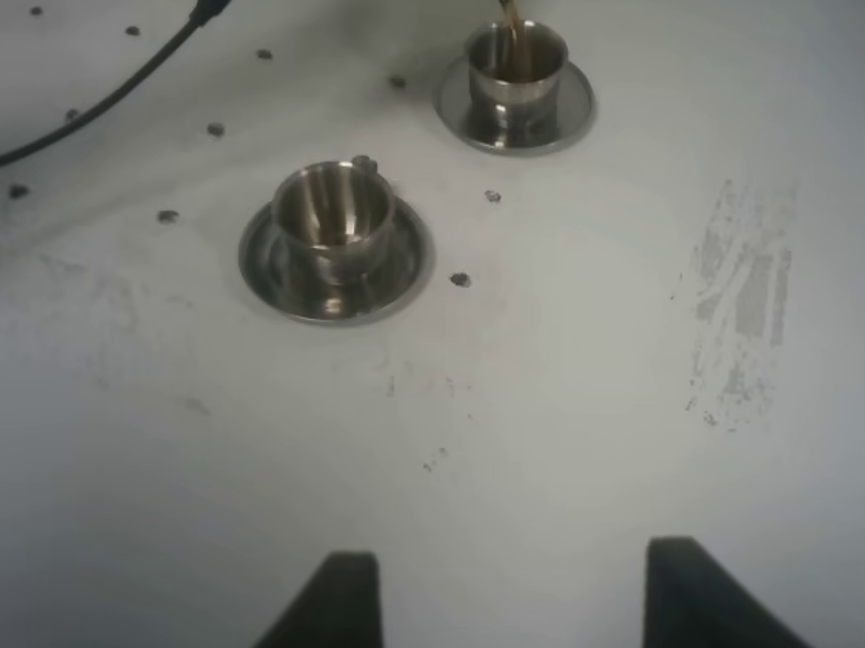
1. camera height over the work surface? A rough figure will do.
36 centimetres
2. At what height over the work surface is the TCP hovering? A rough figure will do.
25 centimetres
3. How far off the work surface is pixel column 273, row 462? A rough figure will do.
0 centimetres
